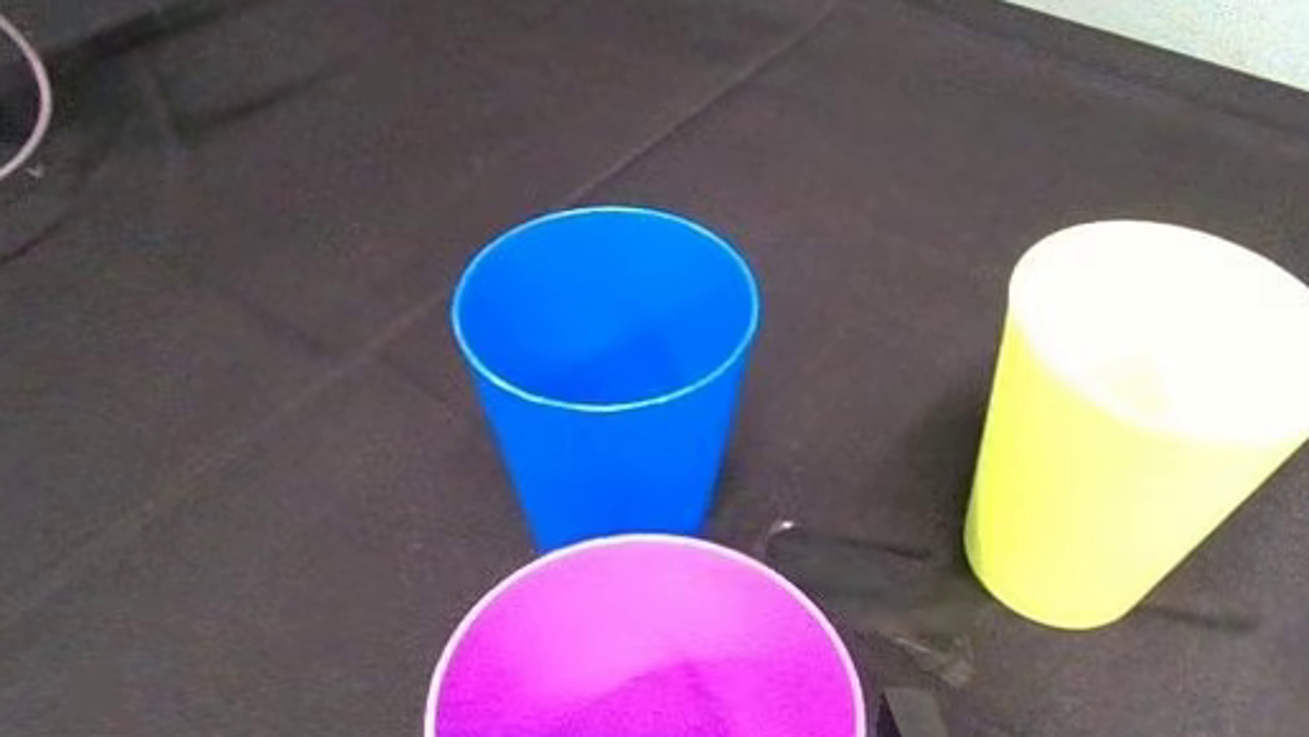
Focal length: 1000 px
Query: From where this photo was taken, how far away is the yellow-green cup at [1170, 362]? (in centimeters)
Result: Approx. 22.3 centimeters
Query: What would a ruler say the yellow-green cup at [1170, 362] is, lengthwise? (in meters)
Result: Approx. 0.090 meters
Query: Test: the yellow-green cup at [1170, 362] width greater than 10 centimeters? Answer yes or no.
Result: No
